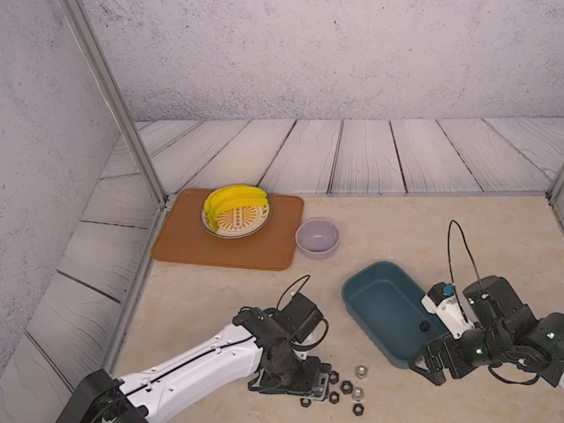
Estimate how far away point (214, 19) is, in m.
0.892
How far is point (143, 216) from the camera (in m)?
1.232
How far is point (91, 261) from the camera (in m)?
0.941
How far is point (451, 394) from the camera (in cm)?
86.2
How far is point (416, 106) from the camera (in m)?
1.047
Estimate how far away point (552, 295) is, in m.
1.019
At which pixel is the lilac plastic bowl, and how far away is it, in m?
(318, 238), 1.090 m
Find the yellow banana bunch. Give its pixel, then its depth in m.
(228, 197), 1.158 m
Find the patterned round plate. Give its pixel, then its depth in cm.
(245, 220), 116.0 cm
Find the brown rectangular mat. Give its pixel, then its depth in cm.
(184, 240), 113.0 cm
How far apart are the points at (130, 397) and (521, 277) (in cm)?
91.7
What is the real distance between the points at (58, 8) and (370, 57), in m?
0.644
